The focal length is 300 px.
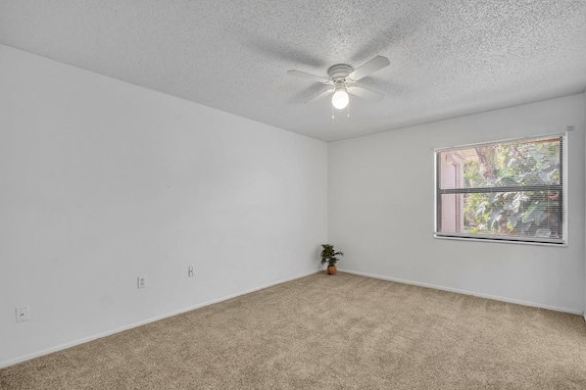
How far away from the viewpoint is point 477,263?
3.80 meters

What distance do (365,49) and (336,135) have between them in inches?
109

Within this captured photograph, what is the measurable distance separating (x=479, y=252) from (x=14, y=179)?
4874 mm

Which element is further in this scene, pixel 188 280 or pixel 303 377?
pixel 188 280

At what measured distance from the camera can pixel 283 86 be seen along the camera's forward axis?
9.91 ft

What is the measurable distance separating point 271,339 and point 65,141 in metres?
2.48

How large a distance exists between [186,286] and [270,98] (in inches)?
92.3

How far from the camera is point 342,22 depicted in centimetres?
198

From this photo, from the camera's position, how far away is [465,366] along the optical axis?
7.11 ft

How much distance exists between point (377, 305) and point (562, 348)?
164 centimetres

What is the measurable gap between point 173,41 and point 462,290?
4.31m

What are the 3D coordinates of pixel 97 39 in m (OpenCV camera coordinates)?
(-1.43, -1.14, 2.22)

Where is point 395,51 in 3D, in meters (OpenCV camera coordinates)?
(0.80, -1.12, 2.33)

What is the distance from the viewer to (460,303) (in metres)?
3.50

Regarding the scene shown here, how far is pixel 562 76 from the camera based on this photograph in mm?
2737

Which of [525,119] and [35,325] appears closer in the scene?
[35,325]

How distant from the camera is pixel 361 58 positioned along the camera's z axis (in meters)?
2.42

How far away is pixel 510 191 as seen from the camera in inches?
143

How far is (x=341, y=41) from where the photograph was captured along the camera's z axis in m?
2.18

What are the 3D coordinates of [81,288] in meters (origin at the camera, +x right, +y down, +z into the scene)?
(-1.86, 0.82, 2.60)

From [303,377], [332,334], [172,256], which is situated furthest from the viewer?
[172,256]

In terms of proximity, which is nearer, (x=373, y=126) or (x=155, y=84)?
(x=155, y=84)

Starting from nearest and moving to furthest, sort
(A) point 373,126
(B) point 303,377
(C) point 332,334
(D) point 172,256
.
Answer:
(B) point 303,377, (C) point 332,334, (D) point 172,256, (A) point 373,126
